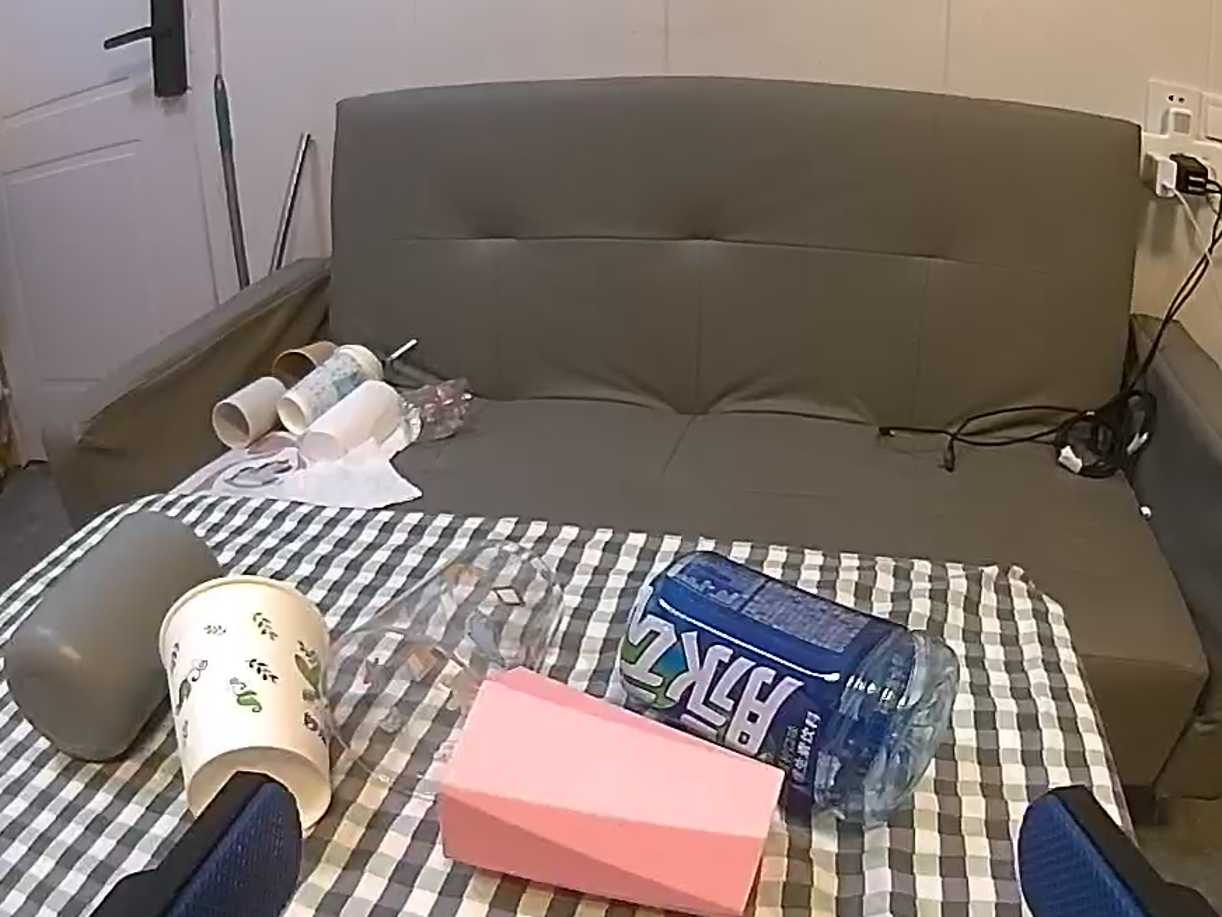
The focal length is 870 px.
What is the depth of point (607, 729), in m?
0.257
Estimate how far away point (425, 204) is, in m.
1.153
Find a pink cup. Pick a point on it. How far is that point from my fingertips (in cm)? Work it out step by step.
Where the fingertips would meet: at (671, 773), depth ≈ 12.9 cm
Pink cup: at (615, 805), depth ≈ 24.1 cm
Forward = object depth − fingertip depth = 24.1 − 12.9 = 11.2 cm
Right of the fingertips ≈ -1.5 cm
Down from the fingertips ≈ 4.1 cm
Straight-line distance = √(forward² + right² + down²) = √(11.2² + (-1.5)² + 4.1²) = 12.0 cm
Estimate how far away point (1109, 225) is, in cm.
97.4
